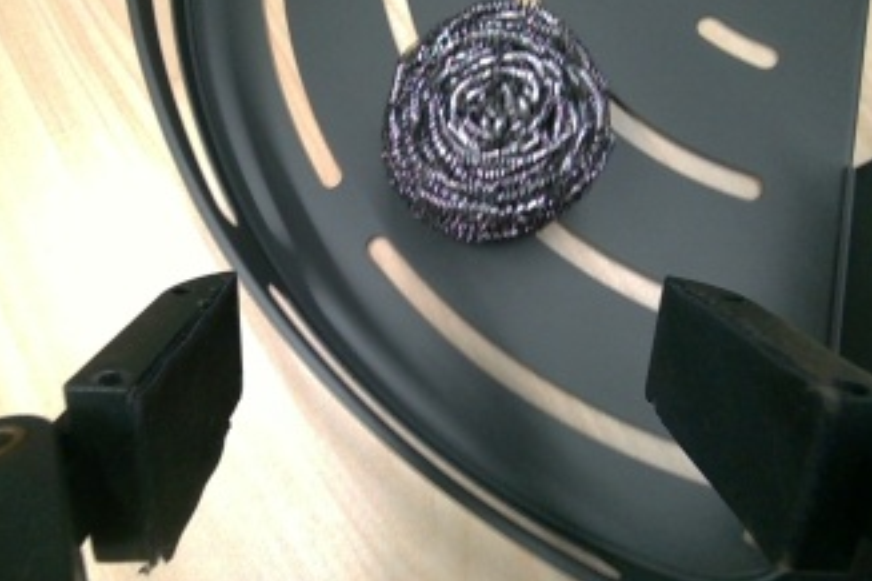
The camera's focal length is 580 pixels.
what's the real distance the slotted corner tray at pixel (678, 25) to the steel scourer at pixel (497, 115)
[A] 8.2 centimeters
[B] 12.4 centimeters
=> A
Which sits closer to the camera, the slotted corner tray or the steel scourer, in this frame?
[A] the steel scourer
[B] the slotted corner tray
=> A
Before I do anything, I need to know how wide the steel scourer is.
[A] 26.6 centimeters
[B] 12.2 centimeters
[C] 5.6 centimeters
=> C
